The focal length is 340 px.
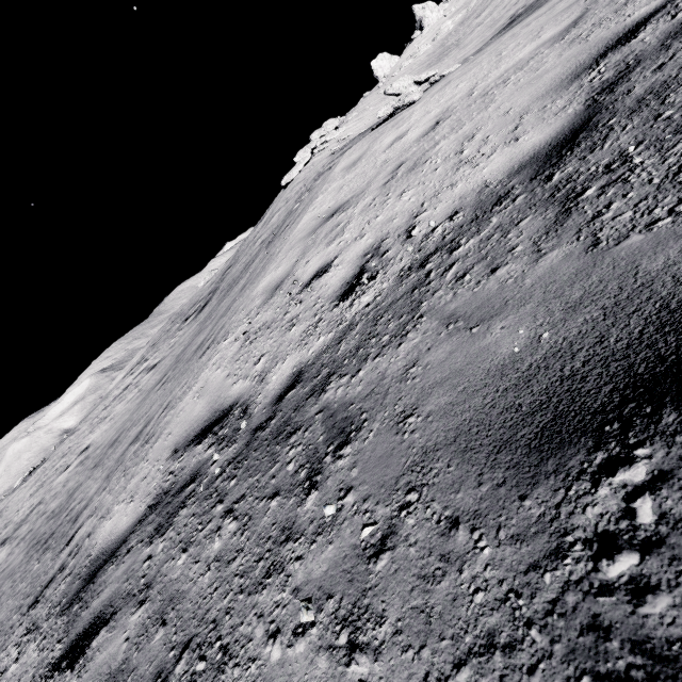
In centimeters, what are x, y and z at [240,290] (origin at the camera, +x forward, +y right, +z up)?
(944, -279, 140)

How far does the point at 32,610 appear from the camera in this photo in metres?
4.29

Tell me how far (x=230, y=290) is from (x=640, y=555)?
41.8 feet

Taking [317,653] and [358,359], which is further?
[358,359]

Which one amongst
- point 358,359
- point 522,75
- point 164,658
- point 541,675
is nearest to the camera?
point 541,675

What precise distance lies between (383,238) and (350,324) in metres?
1.36

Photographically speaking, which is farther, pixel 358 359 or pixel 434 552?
pixel 358 359

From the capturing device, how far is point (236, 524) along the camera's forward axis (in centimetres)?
205

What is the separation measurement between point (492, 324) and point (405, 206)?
2.97 m

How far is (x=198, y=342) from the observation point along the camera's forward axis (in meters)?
9.49

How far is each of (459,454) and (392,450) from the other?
354mm

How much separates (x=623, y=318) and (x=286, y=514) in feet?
5.53

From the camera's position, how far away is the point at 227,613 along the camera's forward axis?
1.52 metres

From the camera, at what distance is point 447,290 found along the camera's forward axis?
2301 mm

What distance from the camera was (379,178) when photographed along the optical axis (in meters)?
5.70

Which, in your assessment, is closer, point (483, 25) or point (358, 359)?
point (358, 359)

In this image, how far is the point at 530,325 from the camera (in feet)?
4.81

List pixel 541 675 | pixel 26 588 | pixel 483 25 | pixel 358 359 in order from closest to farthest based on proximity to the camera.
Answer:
pixel 541 675 → pixel 358 359 → pixel 26 588 → pixel 483 25

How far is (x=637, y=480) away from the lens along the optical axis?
811 millimetres

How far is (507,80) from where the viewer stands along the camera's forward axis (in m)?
5.02

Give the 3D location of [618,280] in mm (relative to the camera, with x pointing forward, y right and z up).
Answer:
(1293, 1053, 228)

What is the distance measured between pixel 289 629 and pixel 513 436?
1.05 meters

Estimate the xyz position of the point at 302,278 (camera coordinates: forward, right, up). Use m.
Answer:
(5.03, -0.57, 0.92)
